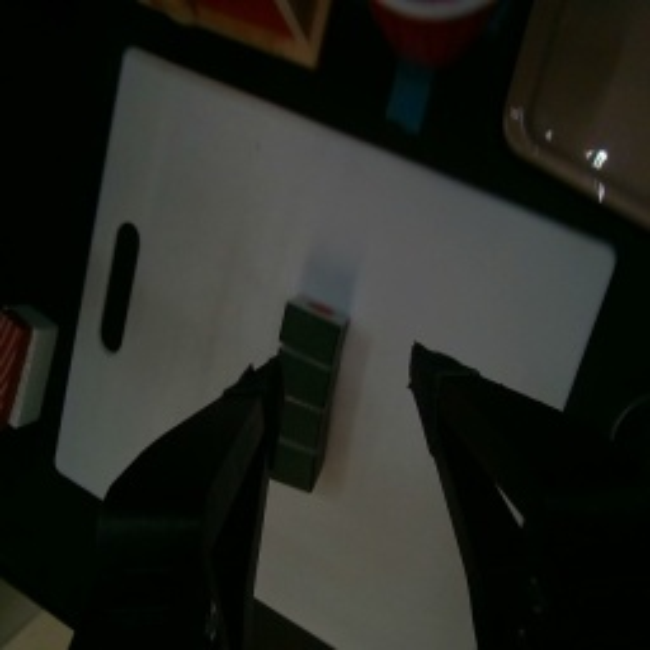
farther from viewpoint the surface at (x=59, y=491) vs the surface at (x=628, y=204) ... the surface at (x=59, y=491)
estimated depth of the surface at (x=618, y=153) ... 9 inches
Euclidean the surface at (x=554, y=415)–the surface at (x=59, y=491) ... 15 inches
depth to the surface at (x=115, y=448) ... 13 inches
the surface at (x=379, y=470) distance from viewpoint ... 11 inches
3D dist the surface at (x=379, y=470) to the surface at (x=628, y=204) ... 8 inches
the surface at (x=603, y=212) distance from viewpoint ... 9 inches
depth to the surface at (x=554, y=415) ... 3 inches
